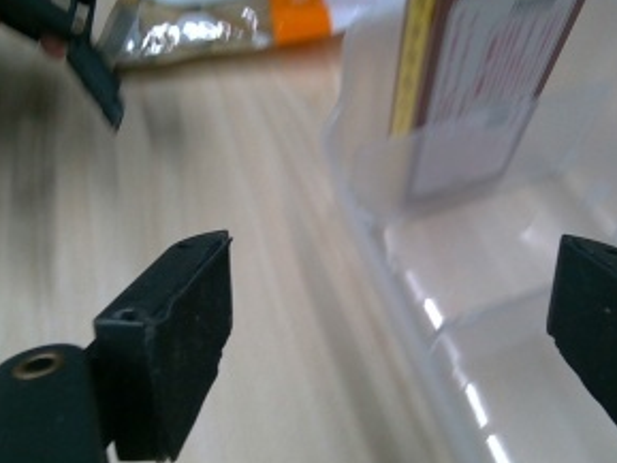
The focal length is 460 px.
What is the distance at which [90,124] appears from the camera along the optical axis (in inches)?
11.22

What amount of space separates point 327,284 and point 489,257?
3.21 inches

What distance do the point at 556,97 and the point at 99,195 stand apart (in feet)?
0.764

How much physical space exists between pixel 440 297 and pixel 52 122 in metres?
0.247

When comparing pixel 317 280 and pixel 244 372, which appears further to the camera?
pixel 317 280

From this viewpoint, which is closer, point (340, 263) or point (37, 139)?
point (340, 263)

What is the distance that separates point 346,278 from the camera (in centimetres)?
22.2

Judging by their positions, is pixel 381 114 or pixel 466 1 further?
pixel 381 114

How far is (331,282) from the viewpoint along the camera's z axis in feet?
0.724

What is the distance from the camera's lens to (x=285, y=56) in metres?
0.312

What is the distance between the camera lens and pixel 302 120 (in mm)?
279

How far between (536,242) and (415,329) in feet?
0.266

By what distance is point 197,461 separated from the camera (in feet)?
0.602

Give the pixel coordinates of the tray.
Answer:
(579, 214)

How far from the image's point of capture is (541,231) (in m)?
0.229

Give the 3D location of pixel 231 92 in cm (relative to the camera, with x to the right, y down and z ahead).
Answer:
(-4.8, -8.7, 29.5)

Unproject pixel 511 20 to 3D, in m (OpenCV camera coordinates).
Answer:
(0.071, -0.074, 0.156)

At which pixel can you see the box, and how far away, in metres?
(492,67), 0.173 metres

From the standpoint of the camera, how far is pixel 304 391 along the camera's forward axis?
0.195 metres
